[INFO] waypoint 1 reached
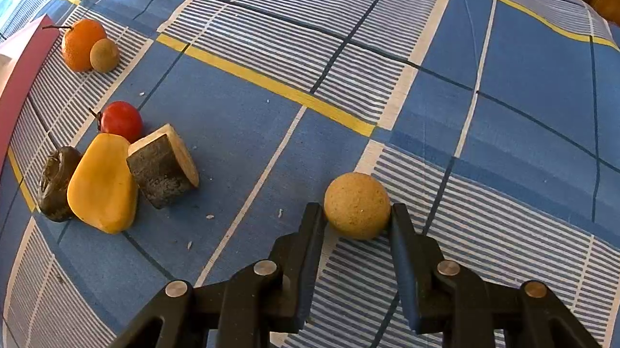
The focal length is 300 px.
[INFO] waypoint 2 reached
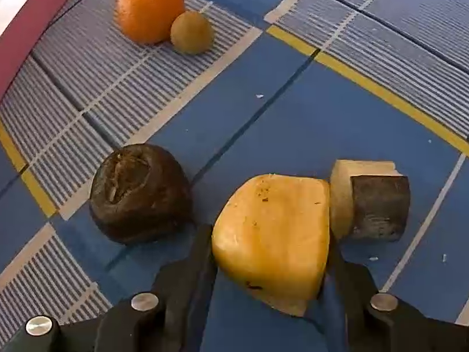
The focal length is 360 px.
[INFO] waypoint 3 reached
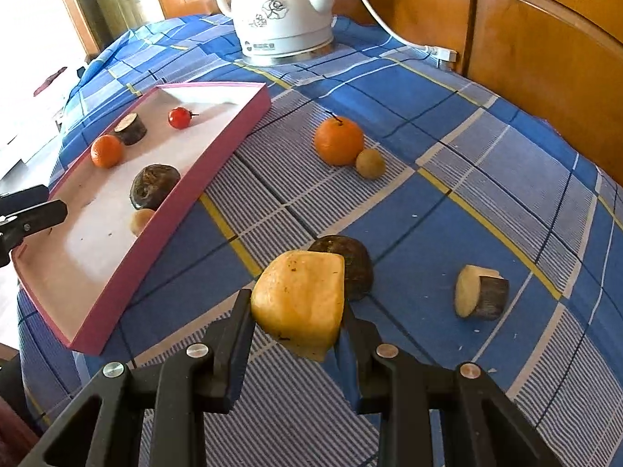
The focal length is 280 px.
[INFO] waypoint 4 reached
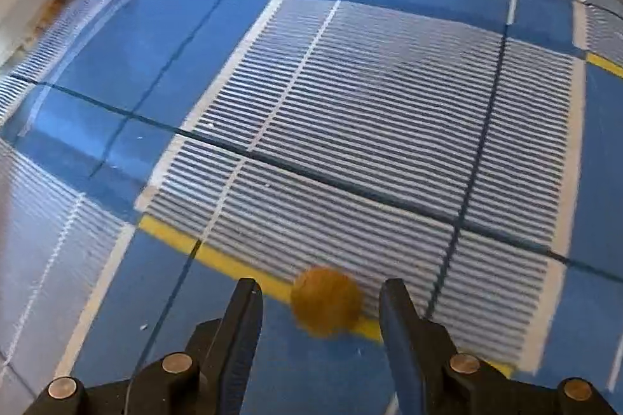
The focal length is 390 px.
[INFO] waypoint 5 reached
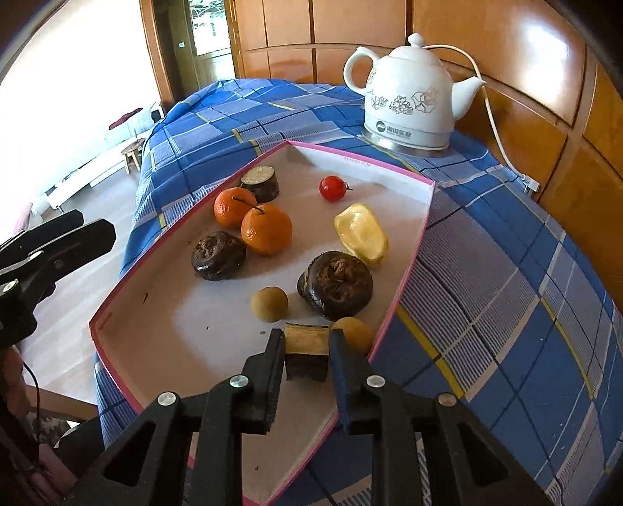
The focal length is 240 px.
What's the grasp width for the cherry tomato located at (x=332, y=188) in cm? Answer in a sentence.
The span of the cherry tomato located at (x=332, y=188) from edge to edge is 2.8 centimeters.
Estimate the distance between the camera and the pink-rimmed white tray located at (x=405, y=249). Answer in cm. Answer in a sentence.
The camera sees the pink-rimmed white tray located at (x=405, y=249) at a depth of 19.4 centimeters.
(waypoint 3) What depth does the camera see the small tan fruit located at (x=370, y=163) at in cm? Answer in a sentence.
The small tan fruit located at (x=370, y=163) sits 21.1 centimeters from the camera.
